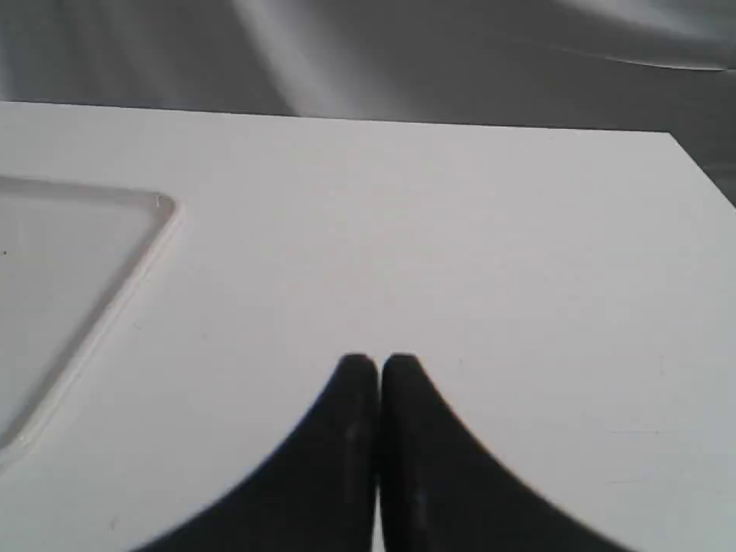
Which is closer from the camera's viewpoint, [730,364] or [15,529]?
[15,529]

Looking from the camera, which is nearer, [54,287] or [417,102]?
[54,287]

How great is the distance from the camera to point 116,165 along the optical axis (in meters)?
0.544

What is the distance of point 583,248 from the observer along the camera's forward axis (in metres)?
0.508

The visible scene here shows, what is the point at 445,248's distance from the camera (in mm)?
488

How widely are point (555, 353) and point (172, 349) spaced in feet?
0.718

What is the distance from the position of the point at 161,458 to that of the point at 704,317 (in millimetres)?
343

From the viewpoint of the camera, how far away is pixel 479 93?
2.979 ft

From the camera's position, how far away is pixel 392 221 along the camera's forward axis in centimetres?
51.4

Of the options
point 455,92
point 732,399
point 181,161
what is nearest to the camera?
point 732,399

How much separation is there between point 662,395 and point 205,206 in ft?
1.087

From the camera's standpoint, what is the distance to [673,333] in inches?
16.93

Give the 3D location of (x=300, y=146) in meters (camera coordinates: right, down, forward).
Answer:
(-0.060, -0.115, 0.609)

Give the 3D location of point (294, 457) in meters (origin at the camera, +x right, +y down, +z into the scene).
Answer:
(-0.009, 0.022, 0.084)

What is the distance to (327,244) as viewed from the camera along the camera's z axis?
0.480 meters

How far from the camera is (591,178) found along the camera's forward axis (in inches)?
23.99

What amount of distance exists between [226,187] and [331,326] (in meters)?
0.183

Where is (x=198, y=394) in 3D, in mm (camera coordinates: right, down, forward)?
(-86, 60, 350)

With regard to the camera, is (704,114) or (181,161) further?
(704,114)

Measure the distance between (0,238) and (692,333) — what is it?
1.457ft

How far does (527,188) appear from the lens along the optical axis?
1.908 feet

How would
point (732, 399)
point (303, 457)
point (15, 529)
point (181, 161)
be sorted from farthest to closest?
point (181, 161) > point (732, 399) > point (15, 529) > point (303, 457)

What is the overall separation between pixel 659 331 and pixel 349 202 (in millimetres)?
240
